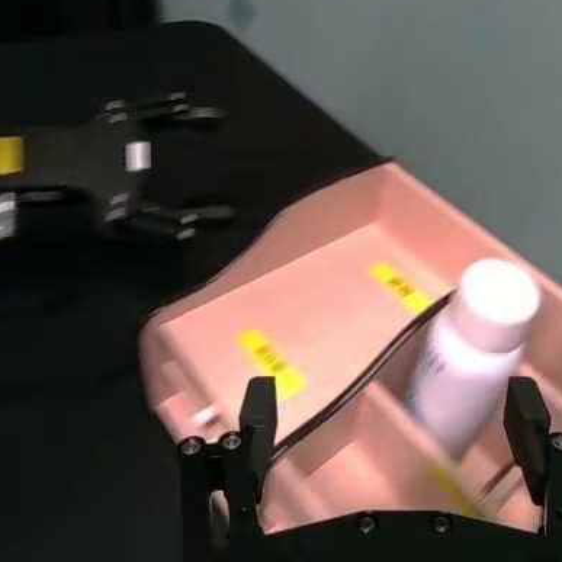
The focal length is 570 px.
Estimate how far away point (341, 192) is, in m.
0.378
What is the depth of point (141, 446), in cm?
35.6
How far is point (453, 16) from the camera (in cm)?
51.6
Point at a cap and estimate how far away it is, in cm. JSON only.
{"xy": [493, 307], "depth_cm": 23.6}
